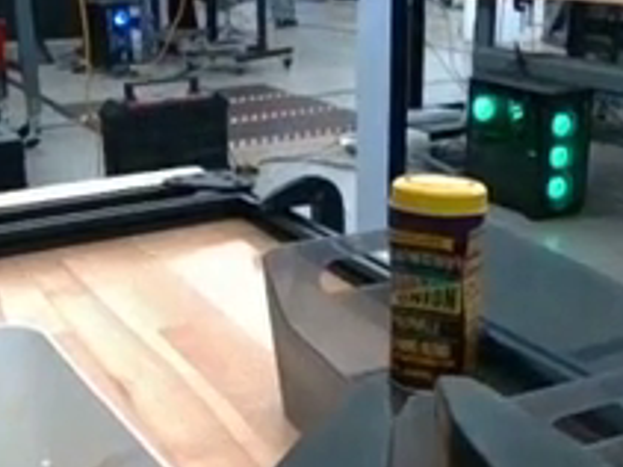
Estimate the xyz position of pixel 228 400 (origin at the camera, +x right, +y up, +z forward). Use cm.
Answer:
(-4.5, -9.0, 51.4)

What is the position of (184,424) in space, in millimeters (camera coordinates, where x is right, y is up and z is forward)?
(-65, -98, 489)

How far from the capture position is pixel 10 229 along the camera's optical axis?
806 millimetres

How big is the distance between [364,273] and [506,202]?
3379 mm

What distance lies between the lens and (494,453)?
0.083m

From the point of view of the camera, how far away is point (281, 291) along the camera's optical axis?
1.637 ft

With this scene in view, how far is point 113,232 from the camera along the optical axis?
82.3cm

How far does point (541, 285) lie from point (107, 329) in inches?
10.96

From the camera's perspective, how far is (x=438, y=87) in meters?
4.897

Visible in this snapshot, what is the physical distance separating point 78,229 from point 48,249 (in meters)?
0.039

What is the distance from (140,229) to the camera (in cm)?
83.9

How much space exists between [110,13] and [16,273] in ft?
14.918

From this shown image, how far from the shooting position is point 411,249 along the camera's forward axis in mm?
509

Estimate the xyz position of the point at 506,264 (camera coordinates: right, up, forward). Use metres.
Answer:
(0.109, -0.018, 0.537)

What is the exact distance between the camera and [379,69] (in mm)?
2980

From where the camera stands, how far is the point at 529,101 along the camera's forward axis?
365.3 cm
